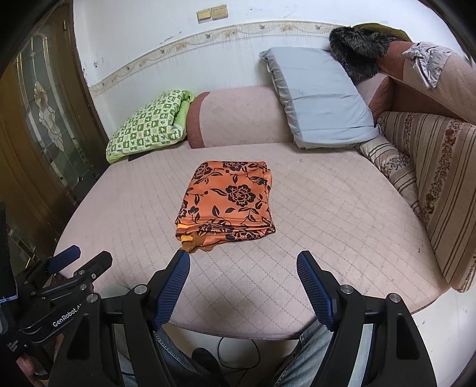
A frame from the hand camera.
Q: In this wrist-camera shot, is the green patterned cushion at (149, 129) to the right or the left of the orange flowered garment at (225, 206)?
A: Left
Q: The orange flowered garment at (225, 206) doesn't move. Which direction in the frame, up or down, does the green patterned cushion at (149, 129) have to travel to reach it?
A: Down
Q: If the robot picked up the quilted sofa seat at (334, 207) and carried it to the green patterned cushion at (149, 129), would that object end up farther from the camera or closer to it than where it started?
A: Farther
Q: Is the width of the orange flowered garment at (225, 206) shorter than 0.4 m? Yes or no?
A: Yes
